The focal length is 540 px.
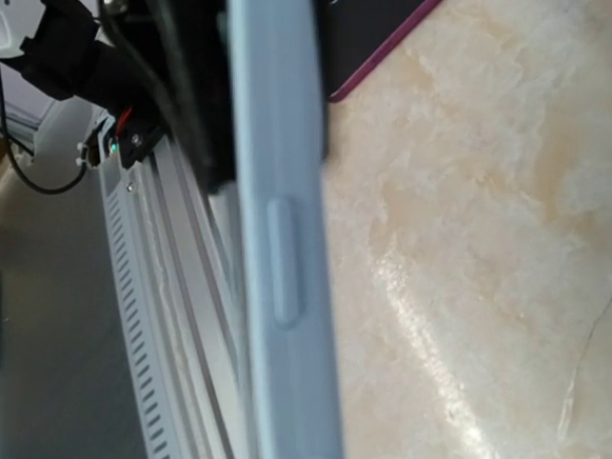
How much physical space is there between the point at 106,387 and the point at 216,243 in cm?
17.4

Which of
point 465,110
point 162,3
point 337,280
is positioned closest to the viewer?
point 162,3

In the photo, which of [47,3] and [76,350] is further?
[76,350]

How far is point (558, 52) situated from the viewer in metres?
0.258

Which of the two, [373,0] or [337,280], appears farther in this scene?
[373,0]

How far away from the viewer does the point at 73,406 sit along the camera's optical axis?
1.564 feet

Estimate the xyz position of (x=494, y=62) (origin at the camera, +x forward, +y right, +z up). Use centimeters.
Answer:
(28.3, 10.5, 9.3)

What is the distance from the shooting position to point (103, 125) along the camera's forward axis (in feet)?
1.968

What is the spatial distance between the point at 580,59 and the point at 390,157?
11.9cm

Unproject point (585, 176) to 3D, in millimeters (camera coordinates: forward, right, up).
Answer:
(234, 131, 25)

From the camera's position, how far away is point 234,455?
0.328m

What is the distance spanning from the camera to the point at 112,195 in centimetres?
53.3

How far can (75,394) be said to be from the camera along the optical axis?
0.481 meters

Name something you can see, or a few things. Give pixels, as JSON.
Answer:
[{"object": "long raised side button", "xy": [287, 259]}]

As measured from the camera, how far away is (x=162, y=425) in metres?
0.381

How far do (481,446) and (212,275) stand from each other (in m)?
0.230

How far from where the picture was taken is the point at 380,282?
0.295m

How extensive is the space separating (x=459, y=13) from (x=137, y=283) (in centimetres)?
33.3
